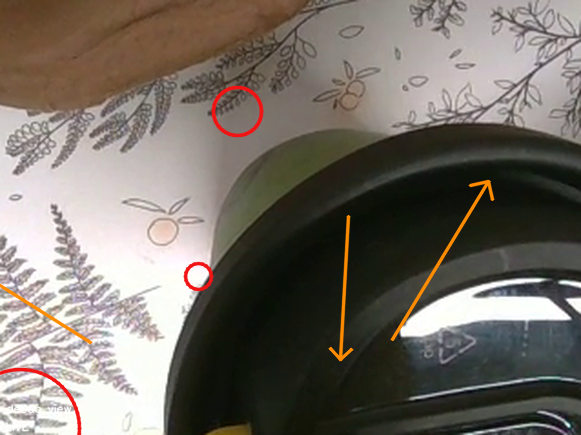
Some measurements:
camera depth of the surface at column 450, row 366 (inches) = 3.5
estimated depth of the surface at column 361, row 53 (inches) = 7.7
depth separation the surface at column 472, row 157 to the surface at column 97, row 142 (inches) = 4.0
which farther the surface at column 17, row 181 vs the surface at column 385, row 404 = surface at column 17, row 181
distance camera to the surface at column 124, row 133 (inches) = 7.5
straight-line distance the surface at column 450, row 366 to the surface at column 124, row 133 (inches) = 5.0
